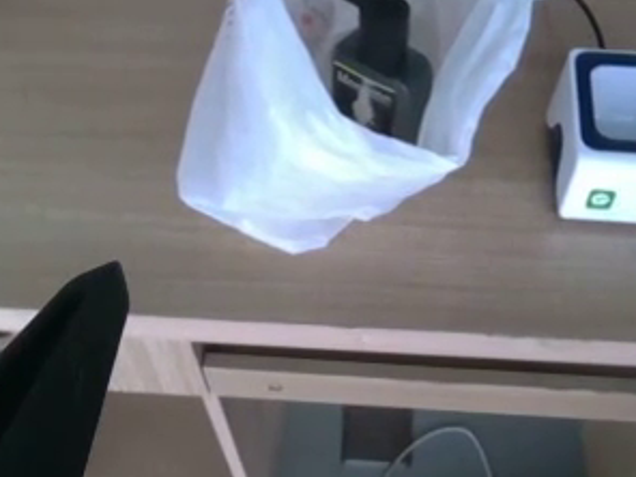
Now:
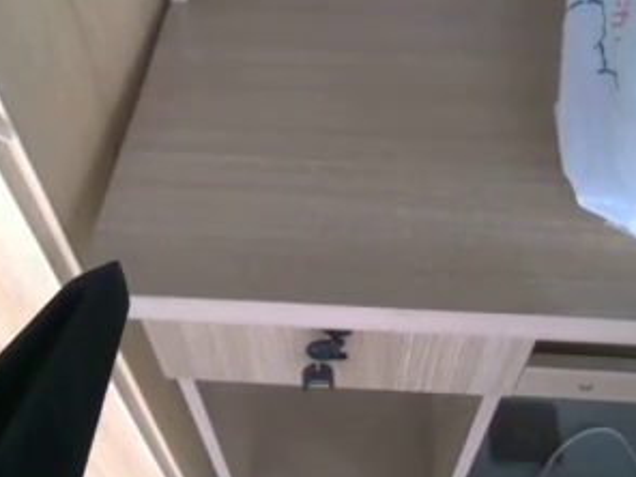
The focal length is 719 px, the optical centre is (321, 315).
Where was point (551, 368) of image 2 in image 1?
[235, 369]
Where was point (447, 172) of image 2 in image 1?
[113, 173]
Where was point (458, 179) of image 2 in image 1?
[122, 179]
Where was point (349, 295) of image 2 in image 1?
out of view
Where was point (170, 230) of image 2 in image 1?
out of view
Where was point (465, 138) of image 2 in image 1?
[144, 138]
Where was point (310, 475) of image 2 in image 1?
[137, 473]
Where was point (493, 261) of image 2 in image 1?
[125, 261]
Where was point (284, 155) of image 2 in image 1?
out of view
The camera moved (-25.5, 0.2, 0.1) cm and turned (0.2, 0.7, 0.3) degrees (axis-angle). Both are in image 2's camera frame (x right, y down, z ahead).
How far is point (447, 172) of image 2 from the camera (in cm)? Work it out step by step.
Same point in image 1: (113, 173)
Lens distortion: small
Without the rotation = (113, 173) rotated by (-0.2, -0.7, -0.3) degrees = (103, 176)
Shift in x = 103 - 447 = -344 px
Pixels from centre = 103 - 321 = -218 px
Depth = (focal length * move right - pixels from centre * move ahead) / shift = (719 * (-25.5) - (-218) * 0.1) / (-344) = (-18334.5 - (-21.8)) / (-344) = -18312.7 / (-344) = 53.2 cm
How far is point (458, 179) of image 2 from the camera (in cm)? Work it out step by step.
Same point in image 1: (122, 179)
Lens distortion: small
Without the rotation = (122, 179) rotated by (-0.2, -0.7, -0.3) degrees = (112, 182)
Shift in x = 112 - 458 = -346 px
Pixels from centre = 112 - 321 = -209 px
Depth = (focal length * move right - pixels from centre * move ahead) / shift = (719 * (-25.5) - (-209) * 0.1) / (-346) = (-18334.5 - (-20.9)) / (-346) = -18313.6 / (-346) = 52.9 cm
